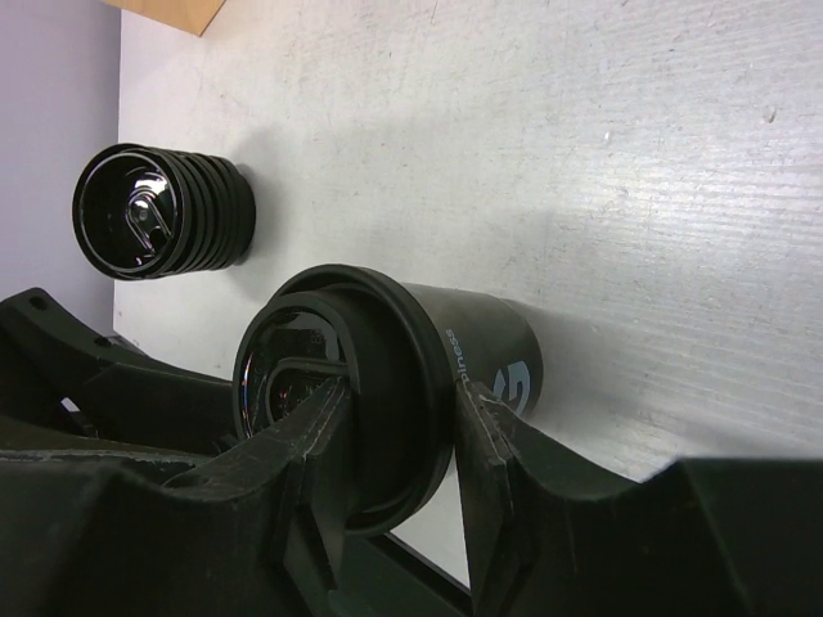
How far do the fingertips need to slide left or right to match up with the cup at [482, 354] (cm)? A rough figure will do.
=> 3 cm to the right
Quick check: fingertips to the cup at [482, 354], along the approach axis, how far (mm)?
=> Approximately 14 mm
